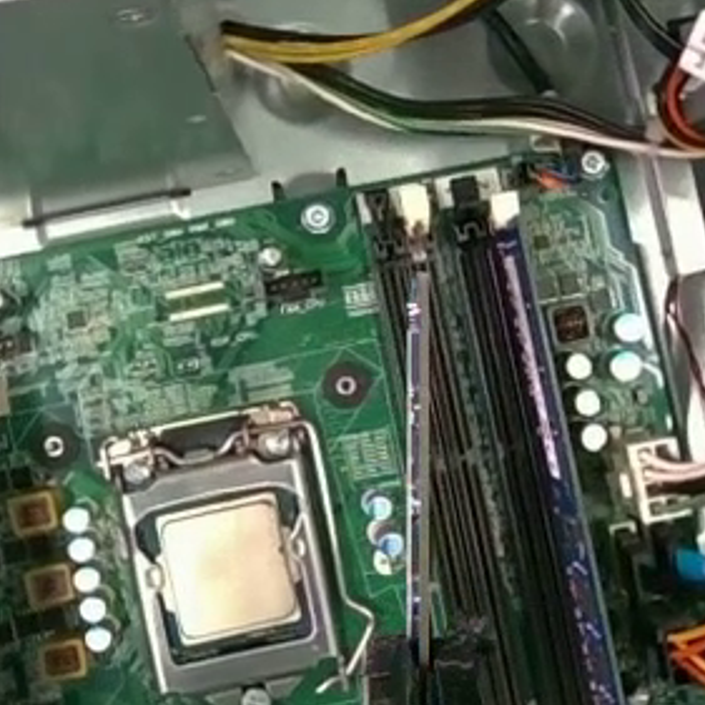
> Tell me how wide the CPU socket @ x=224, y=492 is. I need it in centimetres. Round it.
The CPU socket @ x=224, y=492 measures 5 centimetres across.
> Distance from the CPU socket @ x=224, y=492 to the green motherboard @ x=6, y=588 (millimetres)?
From the green motherboard @ x=6, y=588 to the CPU socket @ x=224, y=492 it is 60 millimetres.
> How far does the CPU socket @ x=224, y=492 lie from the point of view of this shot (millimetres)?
From the viewpoint of this photo, the CPU socket @ x=224, y=492 is 246 millimetres away.
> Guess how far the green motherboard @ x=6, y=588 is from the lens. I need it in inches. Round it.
The distance between the lens and the green motherboard @ x=6, y=588 is 10 inches.
